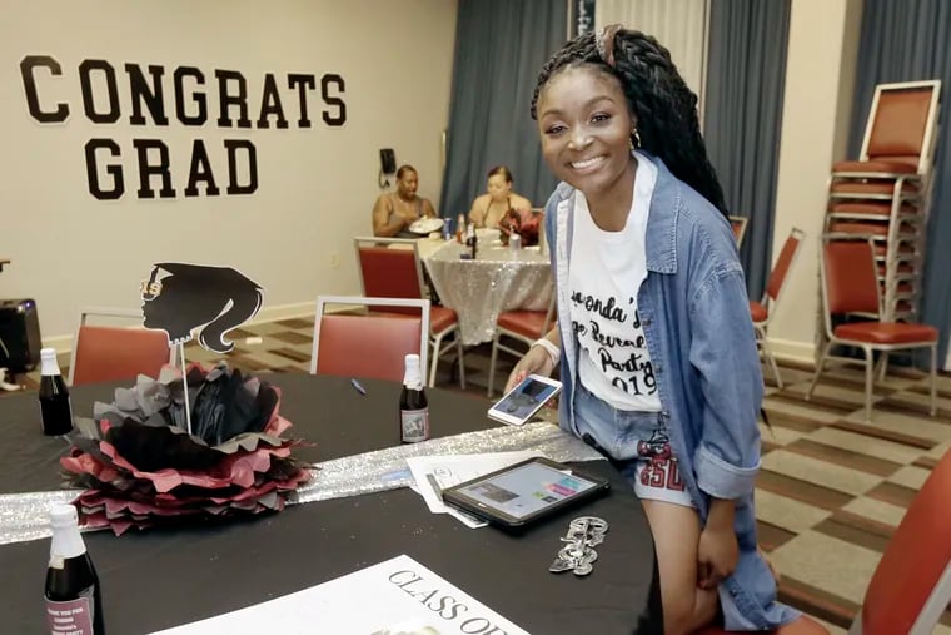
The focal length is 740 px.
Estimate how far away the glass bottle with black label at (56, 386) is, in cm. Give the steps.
Edges: (47, 347), (59, 436)
Actual size ≈ 17.6 cm
Apparent size = √((59 - 47)² + (436 - 347)²) = 90 px
Distance = focal length · actual size / apparent size = 740 · 17.6 / 90 = 144.7 cm
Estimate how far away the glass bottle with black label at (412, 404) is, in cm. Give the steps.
Edges: (410, 353), (415, 443)
Actual size ≈ 16.7 cm
Apparent size = √((415 - 410)² + (443 - 353)²) = 90 px
Distance = focal length · actual size / apparent size = 740 · 16.7 / 90 = 137.3 cm
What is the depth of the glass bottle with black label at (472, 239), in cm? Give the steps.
Edges: (472, 223), (472, 259)
Actual size ≈ 19.8 cm
Apparent size = 259 - 223 = 36 px
Distance = focal length · actual size / apparent size = 740 · 19.8 / 36 = 407.0 cm
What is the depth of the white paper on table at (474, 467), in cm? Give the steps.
Edges: (406, 464), (544, 455)
Actual size ≈ 23.9 cm
Apparent size = √((544 - 406)² + (464 - 455)²) = 138 px
Distance = focal length · actual size / apparent size = 740 · 23.9 / 138 = 128.2 cm
